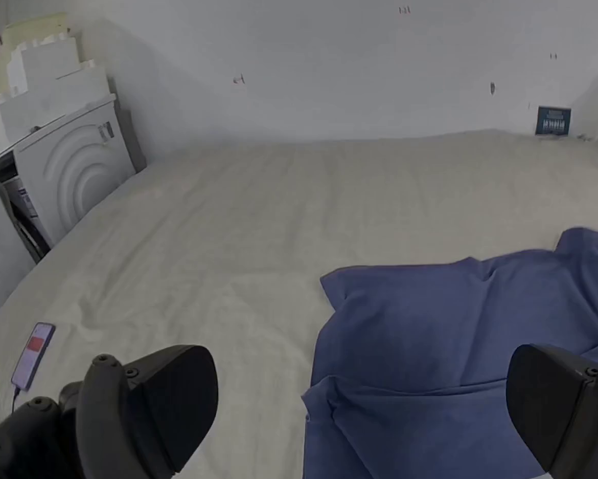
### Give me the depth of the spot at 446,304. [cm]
37 cm

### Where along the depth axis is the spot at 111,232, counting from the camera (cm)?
71 cm

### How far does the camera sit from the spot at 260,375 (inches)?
14 in

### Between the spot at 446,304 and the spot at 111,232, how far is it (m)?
0.81 m

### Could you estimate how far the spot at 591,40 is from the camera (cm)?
52 cm

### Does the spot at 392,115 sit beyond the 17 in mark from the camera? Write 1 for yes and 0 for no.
1

